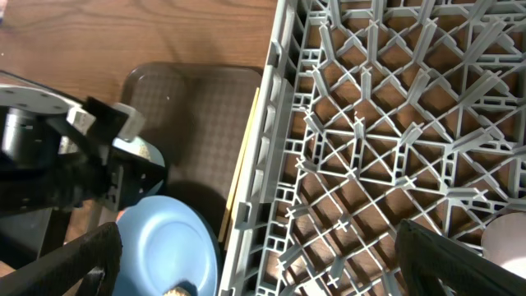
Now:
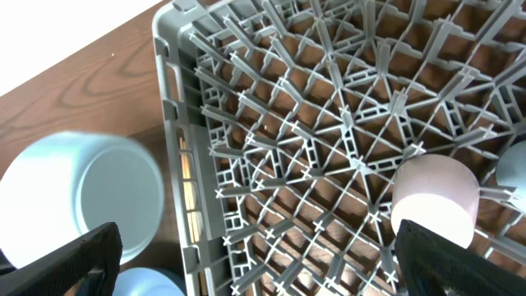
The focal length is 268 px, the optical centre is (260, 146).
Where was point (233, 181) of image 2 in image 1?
[300, 153]
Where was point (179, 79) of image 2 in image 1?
[291, 26]
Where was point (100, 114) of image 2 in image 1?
[177, 30]
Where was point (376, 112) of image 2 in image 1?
[495, 146]
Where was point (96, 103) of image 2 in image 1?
[176, 17]
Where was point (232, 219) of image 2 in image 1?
[285, 190]
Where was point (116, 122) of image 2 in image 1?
[191, 44]
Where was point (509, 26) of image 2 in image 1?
out of view
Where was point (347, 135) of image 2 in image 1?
[448, 157]
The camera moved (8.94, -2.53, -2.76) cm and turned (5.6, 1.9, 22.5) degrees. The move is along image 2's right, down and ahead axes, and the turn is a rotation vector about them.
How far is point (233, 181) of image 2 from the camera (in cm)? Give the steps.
In image 1: (300, 153)
Lens distortion: small
Without the rotation = (300, 153) rotated by (-5.6, -1.9, -22.5) degrees = (296, 164)
Disparity in x = 296 - 233 = 63 px
Pixels from centre = 296 - 260 = 36 px
Depth = (focal length * move right - pixels from centre * move ahead) / disparity = (268 * 8.94 - 36 * (-2.76)) / 63 = (2395.92 - (-99.36)) / 63 = 2495.28 / 63 = 39.6 cm
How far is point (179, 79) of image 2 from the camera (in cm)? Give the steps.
In image 1: (291, 26)
Lens distortion: small
Without the rotation = (291, 26) rotated by (-5.6, -1.9, -22.5) degrees = (240, 55)
Disparity in x = 240 - 179 = 61 px
Pixels from centre = 240 - 260 = -20 px
Depth = (focal length * move right - pixels from centre * move ahead) / disparity = (268 * 8.94 - (-20) * (-2.76)) / 61 = (2395.92 - 55.2) / 61 = 2340.72 / 61 = 38.4 cm
